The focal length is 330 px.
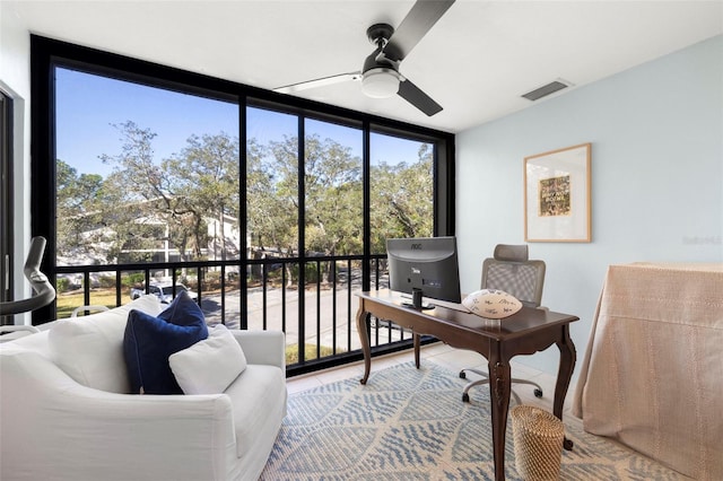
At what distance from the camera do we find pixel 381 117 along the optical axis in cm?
332

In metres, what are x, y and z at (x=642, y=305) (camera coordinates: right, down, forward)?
(1.55, 0.36, 1.82)

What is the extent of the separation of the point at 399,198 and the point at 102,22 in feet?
8.71

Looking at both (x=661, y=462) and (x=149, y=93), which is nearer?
(x=661, y=462)

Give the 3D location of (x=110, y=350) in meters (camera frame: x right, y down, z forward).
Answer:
(-1.05, 0.46, 1.37)

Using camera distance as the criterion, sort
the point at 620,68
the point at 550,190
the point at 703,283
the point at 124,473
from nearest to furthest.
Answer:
the point at 124,473, the point at 703,283, the point at 620,68, the point at 550,190

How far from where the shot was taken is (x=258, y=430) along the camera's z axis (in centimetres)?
145

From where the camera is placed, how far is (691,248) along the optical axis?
2113 millimetres

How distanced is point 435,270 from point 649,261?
1577 mm

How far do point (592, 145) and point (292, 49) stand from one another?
93.4 inches

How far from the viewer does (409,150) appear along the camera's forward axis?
3660 mm

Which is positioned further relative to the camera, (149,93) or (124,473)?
(149,93)

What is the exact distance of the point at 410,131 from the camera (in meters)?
3.55

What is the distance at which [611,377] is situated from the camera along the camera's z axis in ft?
6.27

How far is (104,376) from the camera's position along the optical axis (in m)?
1.31

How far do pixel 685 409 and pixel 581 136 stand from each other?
199 centimetres

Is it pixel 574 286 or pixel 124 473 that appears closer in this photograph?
pixel 124 473

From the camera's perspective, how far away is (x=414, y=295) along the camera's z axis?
7.02ft

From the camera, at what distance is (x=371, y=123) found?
130 inches

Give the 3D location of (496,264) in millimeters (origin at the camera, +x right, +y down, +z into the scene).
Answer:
(1133, 204, 2770)

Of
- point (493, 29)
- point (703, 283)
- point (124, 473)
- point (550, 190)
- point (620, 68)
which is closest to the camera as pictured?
point (124, 473)

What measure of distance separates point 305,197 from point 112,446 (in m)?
2.19

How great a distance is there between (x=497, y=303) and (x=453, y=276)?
29cm
